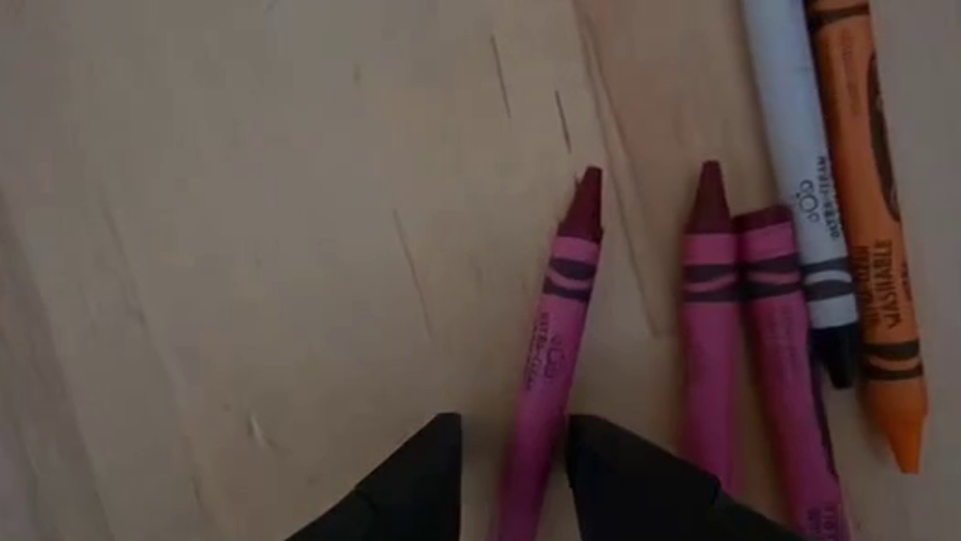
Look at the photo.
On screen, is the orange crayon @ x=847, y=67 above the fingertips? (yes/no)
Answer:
yes
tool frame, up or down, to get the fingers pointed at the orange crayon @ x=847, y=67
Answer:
up
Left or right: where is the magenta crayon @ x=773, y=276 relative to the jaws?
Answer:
right
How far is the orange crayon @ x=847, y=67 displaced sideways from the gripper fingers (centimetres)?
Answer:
right by 5.0 cm
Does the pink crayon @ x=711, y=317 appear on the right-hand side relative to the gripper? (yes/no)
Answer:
yes
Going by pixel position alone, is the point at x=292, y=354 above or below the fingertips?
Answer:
above
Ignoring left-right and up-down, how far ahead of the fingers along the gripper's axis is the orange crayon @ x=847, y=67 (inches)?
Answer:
0.3 in
